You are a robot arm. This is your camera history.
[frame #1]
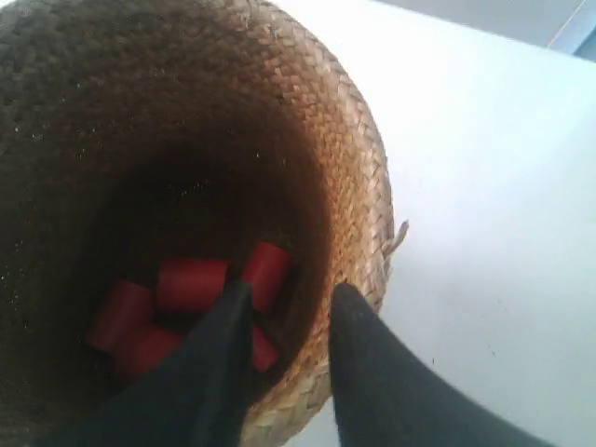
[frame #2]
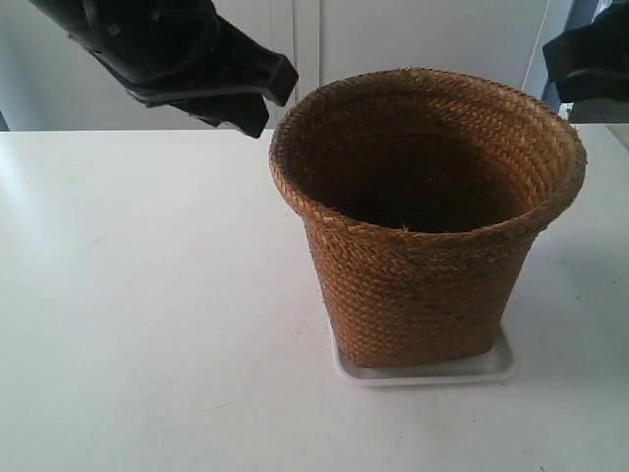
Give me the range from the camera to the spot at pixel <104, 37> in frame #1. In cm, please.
~28.5 cm
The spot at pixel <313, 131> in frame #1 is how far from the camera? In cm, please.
~29.5 cm
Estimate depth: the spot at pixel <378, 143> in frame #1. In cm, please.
~22.5 cm
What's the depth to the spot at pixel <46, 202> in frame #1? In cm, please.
~32.8 cm
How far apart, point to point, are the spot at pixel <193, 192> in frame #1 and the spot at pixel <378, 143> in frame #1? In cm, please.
~26.5 cm
